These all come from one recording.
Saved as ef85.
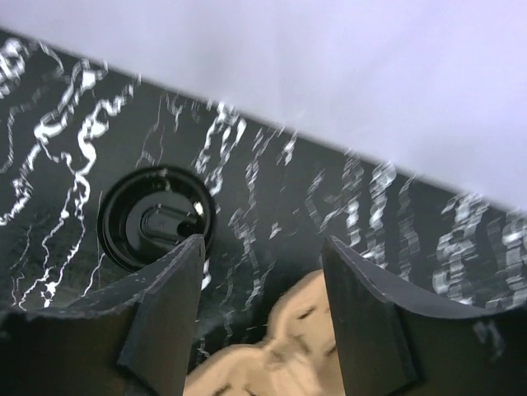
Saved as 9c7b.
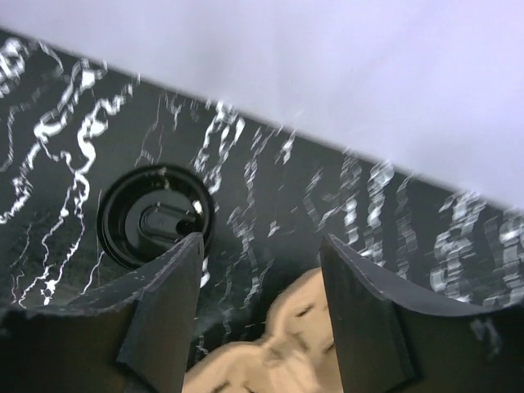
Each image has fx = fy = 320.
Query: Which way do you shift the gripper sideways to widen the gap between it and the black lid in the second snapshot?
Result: right
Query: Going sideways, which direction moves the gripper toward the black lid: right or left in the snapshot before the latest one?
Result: left
